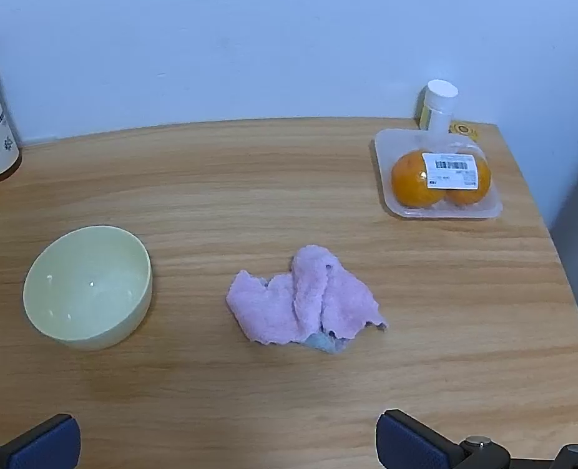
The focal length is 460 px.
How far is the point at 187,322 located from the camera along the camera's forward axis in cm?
40.3

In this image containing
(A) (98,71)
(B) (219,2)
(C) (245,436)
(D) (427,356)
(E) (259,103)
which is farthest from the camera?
(E) (259,103)

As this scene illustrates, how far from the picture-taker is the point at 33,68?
0.495 metres

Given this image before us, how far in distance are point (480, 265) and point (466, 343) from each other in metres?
0.094

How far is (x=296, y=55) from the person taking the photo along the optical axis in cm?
52.8

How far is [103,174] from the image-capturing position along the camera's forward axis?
53.5cm

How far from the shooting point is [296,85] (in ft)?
1.844

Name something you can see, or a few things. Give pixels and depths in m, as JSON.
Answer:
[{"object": "crumpled pink cloth", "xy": [306, 304], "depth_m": 0.375}, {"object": "pale yellow-green bowl", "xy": [88, 287], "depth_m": 0.397}, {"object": "small white-capped jar", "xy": [439, 105], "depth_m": 0.536}]

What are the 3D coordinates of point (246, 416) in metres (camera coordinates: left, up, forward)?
(0.032, -0.143, 0.349)

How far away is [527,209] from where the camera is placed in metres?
0.502

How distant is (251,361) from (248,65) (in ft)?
1.137

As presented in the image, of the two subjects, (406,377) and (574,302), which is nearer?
(406,377)

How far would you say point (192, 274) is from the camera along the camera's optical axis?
43.9 cm

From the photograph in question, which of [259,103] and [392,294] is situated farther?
[259,103]

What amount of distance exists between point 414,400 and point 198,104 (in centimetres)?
42.9

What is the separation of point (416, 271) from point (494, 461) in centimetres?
37.4

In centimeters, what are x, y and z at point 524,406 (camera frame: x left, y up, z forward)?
(-21.2, -13.9, 35.3)

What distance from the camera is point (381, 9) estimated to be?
0.480 meters
